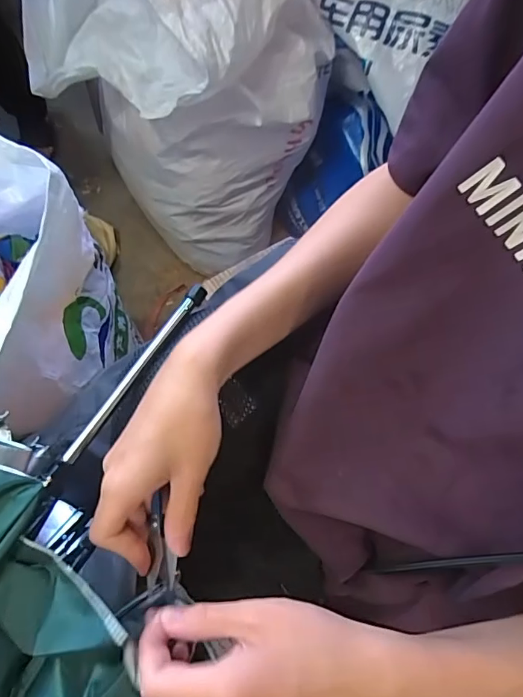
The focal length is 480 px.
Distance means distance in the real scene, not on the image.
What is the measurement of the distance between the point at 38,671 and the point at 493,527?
29.6 centimetres

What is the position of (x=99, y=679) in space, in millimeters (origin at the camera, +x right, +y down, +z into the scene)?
(-96, 196, 262)

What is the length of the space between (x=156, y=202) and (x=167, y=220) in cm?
4.7

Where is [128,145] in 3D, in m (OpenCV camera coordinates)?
(-0.300, -0.444, 1.067)

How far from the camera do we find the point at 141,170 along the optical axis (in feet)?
3.561

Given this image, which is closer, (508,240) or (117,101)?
(508,240)

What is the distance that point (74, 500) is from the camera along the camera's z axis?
1.337ft

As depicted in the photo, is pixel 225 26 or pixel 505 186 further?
pixel 225 26

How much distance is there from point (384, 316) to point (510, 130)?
98 mm

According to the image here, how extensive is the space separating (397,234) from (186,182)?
2.833 feet

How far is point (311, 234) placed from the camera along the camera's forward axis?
343mm

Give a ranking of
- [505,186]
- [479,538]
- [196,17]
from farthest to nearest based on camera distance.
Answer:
[196,17] → [479,538] → [505,186]

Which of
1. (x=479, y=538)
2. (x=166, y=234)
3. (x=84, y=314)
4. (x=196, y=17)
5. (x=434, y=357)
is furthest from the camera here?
(x=166, y=234)

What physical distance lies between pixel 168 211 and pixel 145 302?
0.226 metres

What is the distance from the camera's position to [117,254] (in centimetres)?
122.6

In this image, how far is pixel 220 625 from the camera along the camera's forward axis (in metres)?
0.254

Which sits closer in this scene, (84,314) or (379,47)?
(84,314)

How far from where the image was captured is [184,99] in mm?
840

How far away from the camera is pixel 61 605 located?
257 millimetres

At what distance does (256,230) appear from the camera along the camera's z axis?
1167 mm

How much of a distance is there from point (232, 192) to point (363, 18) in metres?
0.374

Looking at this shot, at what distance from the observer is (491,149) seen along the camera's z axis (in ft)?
0.738

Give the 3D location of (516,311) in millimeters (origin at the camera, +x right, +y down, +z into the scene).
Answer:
(125, -17, 261)
